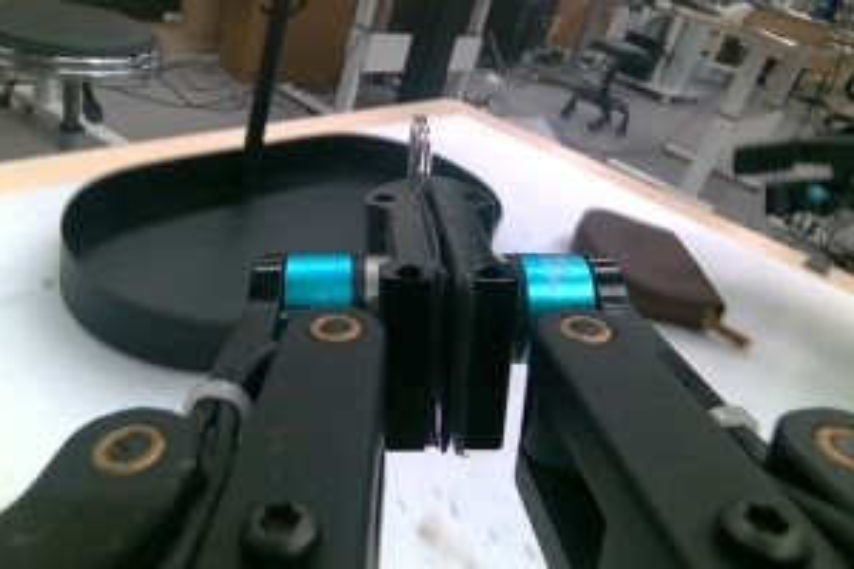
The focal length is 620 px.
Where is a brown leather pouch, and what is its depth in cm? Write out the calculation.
Position in the image: (670, 291)
Endpoints: (591, 211), (721, 335)
Apparent span = sqrt((721 - 591)^2 + (335 - 211)^2) = 180 px
True span: about 12.0 cm
Depth = focal length * true span / apparent span = 620 * 12.0 / 180 = 41.3 cm
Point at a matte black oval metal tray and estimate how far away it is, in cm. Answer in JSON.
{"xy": [169, 229], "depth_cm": 35.3}
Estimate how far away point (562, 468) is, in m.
0.076
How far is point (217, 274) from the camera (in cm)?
32.8
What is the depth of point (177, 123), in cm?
210.4
